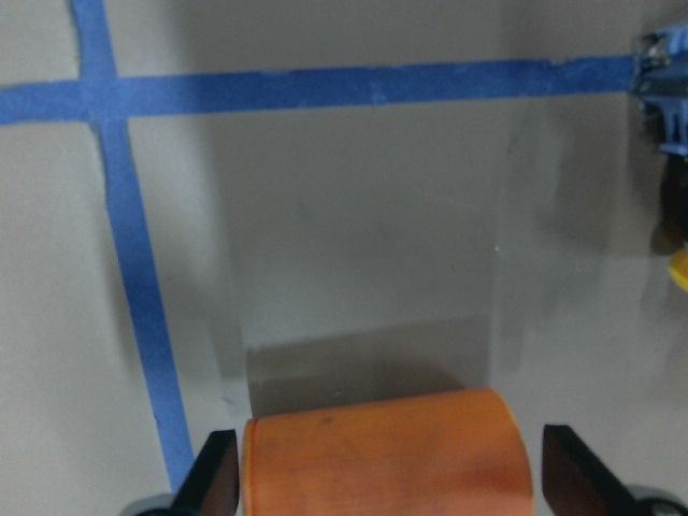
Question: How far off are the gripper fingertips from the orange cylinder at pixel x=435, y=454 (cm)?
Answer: 2.4 cm

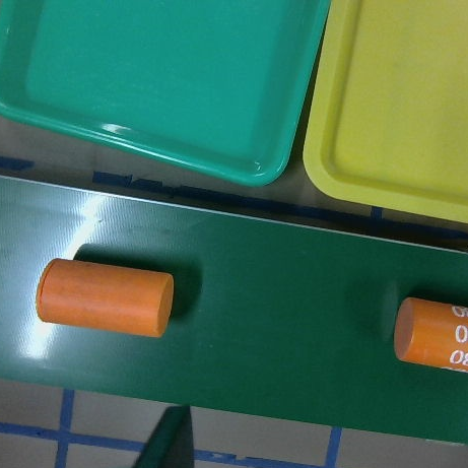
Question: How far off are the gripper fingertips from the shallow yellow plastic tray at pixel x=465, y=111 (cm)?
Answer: 33.3 cm

